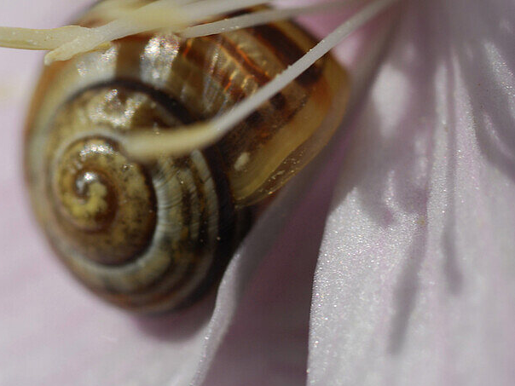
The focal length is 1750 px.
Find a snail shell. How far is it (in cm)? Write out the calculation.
Position in the image: (168, 194)
Edges: (49, 242), (315, 40)
Size in the image = √((315 − 49)² + (242 − 40)²) = 334 px
Physical size ≈ 1.1 cm
Distance = focal length × physical size / size in the image = 1750 × 1.1 / 334 = 5.8 cm
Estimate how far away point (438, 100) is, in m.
0.061
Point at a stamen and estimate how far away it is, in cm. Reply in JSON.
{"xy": [248, 104], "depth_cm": 5.8}
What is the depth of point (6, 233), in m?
0.071
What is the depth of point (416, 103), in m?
0.062
